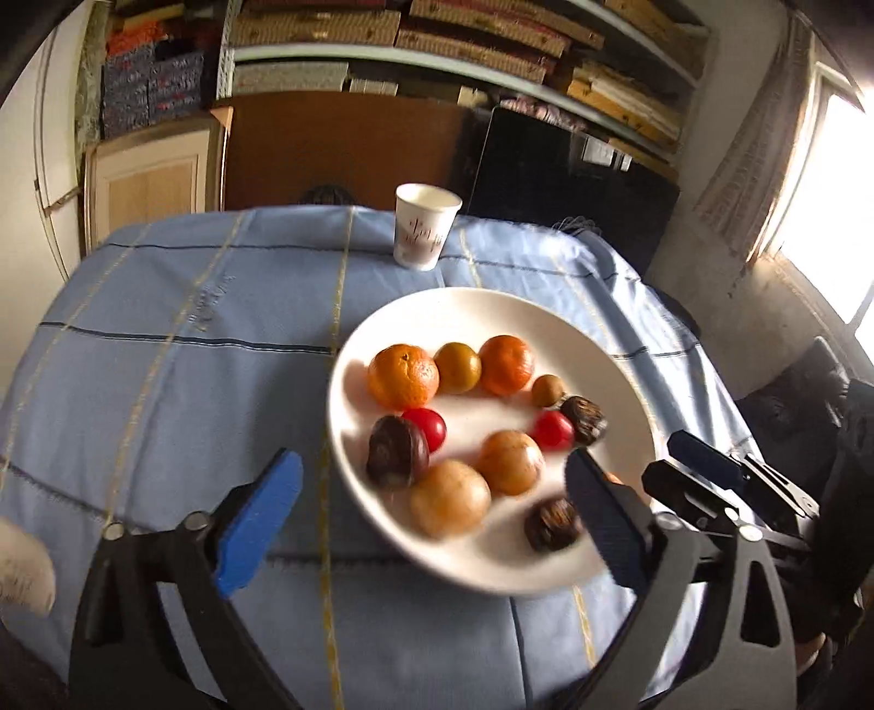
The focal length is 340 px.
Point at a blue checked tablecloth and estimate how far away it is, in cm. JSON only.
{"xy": [191, 327], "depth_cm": 24.8}
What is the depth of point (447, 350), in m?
0.239
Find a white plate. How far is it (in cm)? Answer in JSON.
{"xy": [491, 305], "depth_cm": 31.3}
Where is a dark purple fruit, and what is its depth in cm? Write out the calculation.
Position in the image: (395, 450)
Edges: (395, 489), (402, 416)
Apparent span = sqrt((402 - 395)^2 + (489 - 416)^2) = 73 px
Physical span ≈ 4.1 cm
Depth = focal length * physical span / apparent span = 340 * 4.1 / 73 = 19.1 cm
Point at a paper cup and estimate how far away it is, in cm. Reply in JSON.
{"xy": [426, 226], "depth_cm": 33.7}
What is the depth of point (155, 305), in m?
0.252
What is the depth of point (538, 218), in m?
1.151
